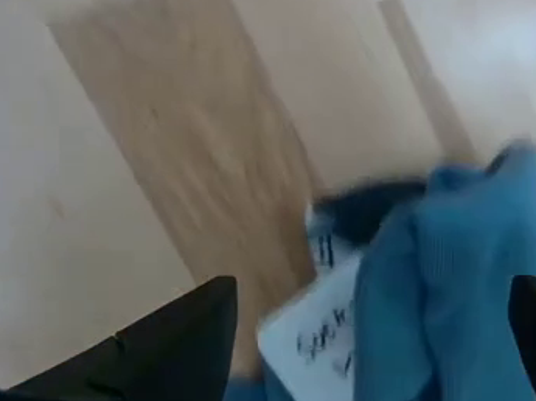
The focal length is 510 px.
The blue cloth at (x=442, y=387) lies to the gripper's right.
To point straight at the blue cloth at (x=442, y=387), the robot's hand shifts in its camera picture down.
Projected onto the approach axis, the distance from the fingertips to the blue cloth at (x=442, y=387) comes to one centimetre.
